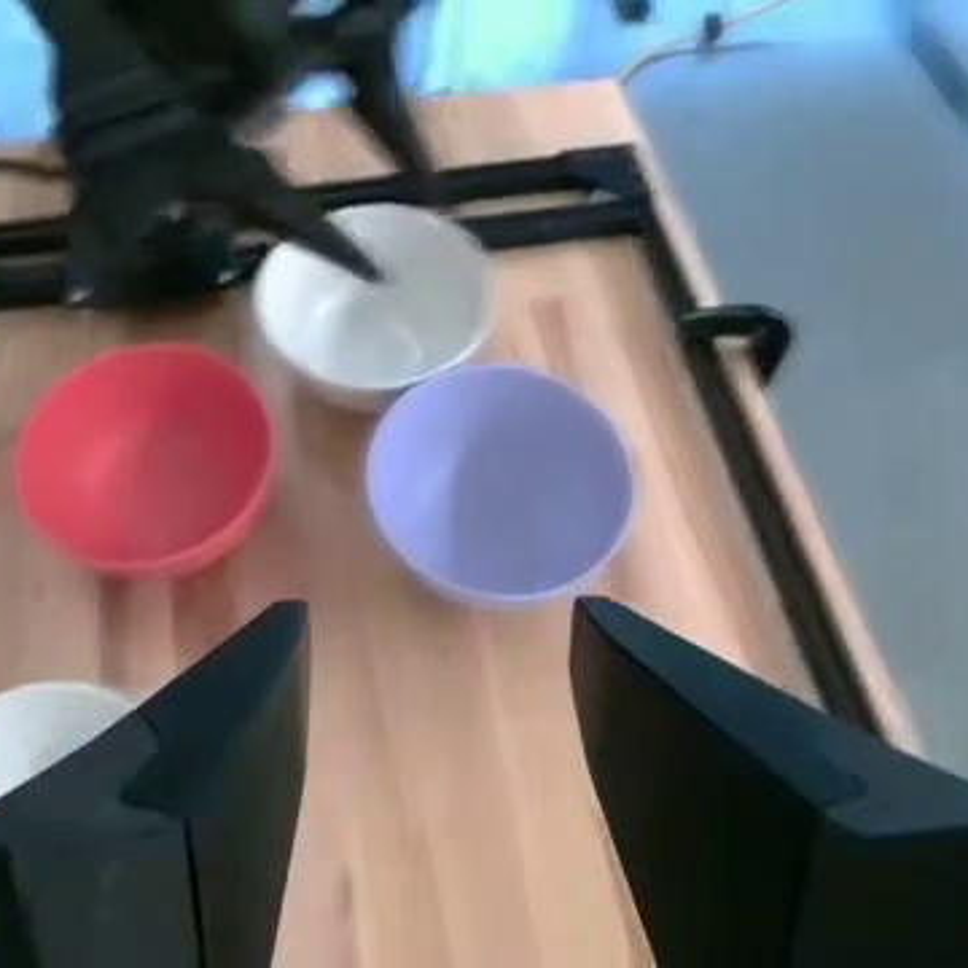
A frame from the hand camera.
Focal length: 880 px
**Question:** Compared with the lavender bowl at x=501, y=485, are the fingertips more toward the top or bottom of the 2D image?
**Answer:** bottom

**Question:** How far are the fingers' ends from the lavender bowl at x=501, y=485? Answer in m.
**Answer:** 0.446 m

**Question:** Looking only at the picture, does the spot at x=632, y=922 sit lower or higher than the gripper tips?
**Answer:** lower

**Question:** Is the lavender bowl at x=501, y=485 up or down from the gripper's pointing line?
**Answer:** down

